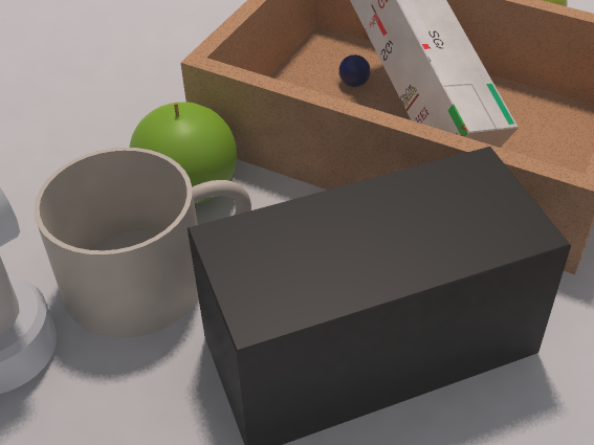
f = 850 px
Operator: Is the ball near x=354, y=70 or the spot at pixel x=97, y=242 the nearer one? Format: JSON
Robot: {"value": "spot at pixel x=97, y=242"}
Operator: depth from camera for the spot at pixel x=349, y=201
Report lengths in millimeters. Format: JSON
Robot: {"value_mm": 470}
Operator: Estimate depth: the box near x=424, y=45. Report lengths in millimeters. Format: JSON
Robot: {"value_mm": 585}
